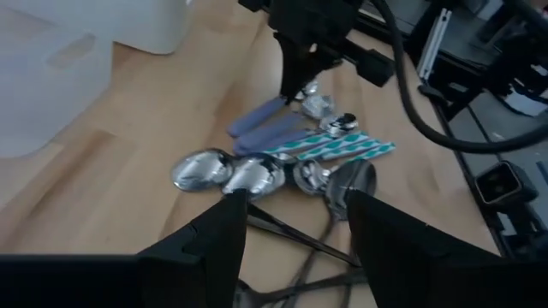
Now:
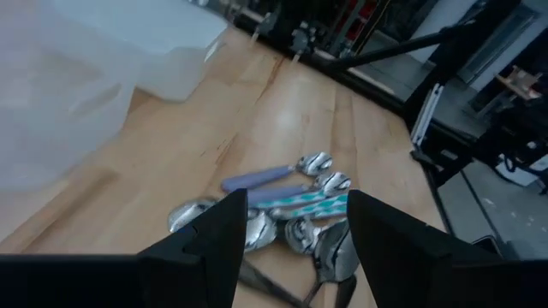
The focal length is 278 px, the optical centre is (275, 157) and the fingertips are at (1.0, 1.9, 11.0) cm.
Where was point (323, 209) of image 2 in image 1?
[330, 150]
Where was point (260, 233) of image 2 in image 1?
[268, 178]
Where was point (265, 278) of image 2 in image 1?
[277, 222]
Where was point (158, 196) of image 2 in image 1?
[158, 153]
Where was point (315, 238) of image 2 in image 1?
[325, 179]
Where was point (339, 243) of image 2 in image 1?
[350, 181]
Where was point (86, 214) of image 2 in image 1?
[85, 176]
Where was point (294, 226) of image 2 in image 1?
[302, 168]
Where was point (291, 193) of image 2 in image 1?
[296, 138]
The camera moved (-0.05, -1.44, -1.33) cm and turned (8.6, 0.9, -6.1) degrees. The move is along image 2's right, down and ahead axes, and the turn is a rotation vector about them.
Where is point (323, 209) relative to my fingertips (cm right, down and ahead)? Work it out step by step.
Same point in image 1: (330, 150)
Lens distortion: small
Without the rotation = (330, 150) rotated by (-8.6, -0.9, 6.1) degrees = (324, 198)
Disparity in y = 198 − 209 = -11 px
Pixels from centre = 198 − 157 = 41 px
Depth = (focal length × move down − pixels from centre × move ahead) ÷ disparity = (278 × (-1.44) − 41 × (-1.33)) ÷ (-11) = (-400.32 − (-54.53)) ÷ (-11) = -345.79 ÷ (-11) = 31.4 cm
Right of the camera = (x − centre x) × depth ÷ focal length = (323 − 275) × 31.4 ÷ 278 = 5.4 cm
Down from the camera = (y − centre y) × depth ÷ focal length = (209 − 157) × 31.4 ÷ 278 = 5.9 cm
From the fingertips = (right, down, depth) − fingertips = (5.4, 5.9, 31.4) − (1.0, 1.9, 11.0) = (4.4, 4.0, 20.4) cm
Between the fingers? no
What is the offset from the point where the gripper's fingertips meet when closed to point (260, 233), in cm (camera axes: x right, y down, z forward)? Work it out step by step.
Same point in image 1: (268, 178)
Lens distortion: small
Without the rotation = (268, 178) rotated by (-8.6, -0.9, 6.1) degrees = (259, 220)
Disparity in y = 220 − 233 = -13 px
Pixels from centre = 220 − 157 = 63 px
Depth = (focal length × move down − pixels from centre × move ahead) ÷ disparity = (278 × (-1.44) − 63 × (-1.33)) ÷ (-13) = (-400.32 − (-83.79)) ÷ (-13) = -316.53 ÷ (-13) = 24.3 cm
Right of the camera = (x − centre x) × depth ÷ focal length = (260 − 275) × 24.3 ÷ 278 = -1.3 cm
Down from the camera = (y − centre y) × depth ÷ focal length = (233 − 157) × 24.3 ÷ 278 = 6.6 cm
From the fingertips = (right, down, depth) − fingertips = (-1.3, 6.6, 24.3) − (1.0, 1.9, 11.0) = (-2.3, 4.7, 13.3) cm
Between the fingers? no
